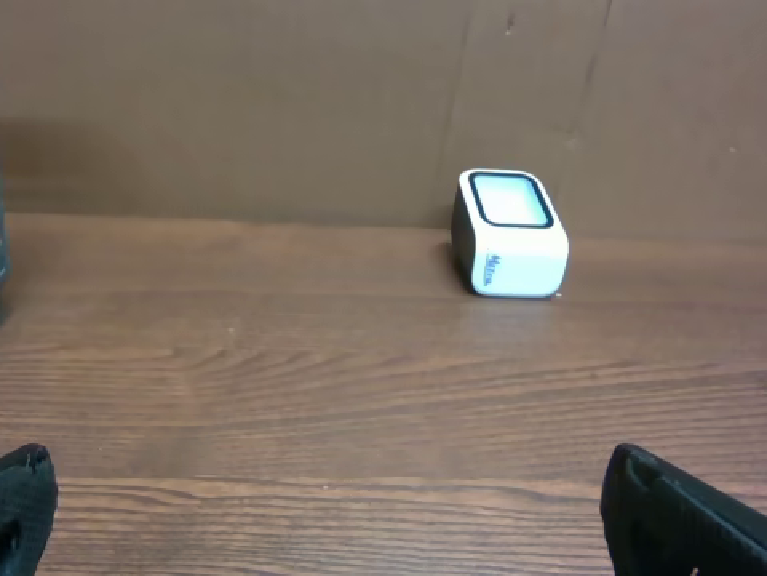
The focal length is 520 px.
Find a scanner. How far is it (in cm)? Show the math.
Location: (510, 236)
Opposite edges: (450, 231), (565, 235)
Span in the image = sqrt((565 - 450)^2 + (235 - 231)^2) = 115 px
Physical span ≈ 11.1 cm
Distance = focal length * physical span / span in the image = 520 * 11.1 / 115 = 50.2 cm
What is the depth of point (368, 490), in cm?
29.3
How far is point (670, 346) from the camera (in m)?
0.44
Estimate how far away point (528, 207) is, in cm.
50.4
